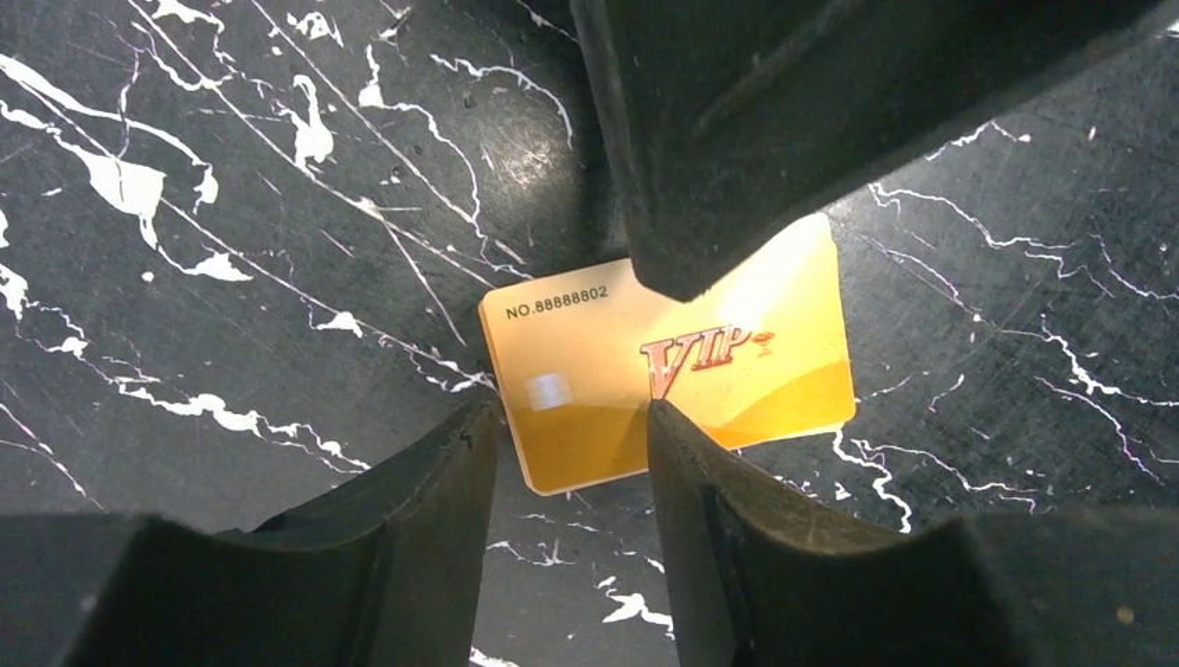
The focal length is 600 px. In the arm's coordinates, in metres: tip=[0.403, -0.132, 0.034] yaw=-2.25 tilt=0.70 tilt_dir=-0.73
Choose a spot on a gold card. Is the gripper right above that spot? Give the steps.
Gold card: at (599, 346)
Going straight down, the gripper lands at: (568, 408)
Error right in the image ≈ 0.007 m
Error up in the image ≈ 0.016 m
Image right, in the arm's axes = (cos(yaw), sin(yaw)) = (cos(-2.25), sin(-2.25)) = (-0.628, -0.778)
Image up, in the arm's axes = (-sin(yaw), cos(yaw)) = (0.778, -0.628)
Move = error right * image right + error up * image up = 0.007 * (-0.628, -0.778) + 0.016 * (0.778, -0.628) = (0.008, -0.015) m
New position = tip + move = (0.403, -0.132) + (0.008, -0.015) = (0.411, -0.147) m
Length of the move = sqrt(0.008^2 + (-0.015)^2) = 0.017 m
Lined up (within 0.02 m)? 0.017 < 0.02, so yes
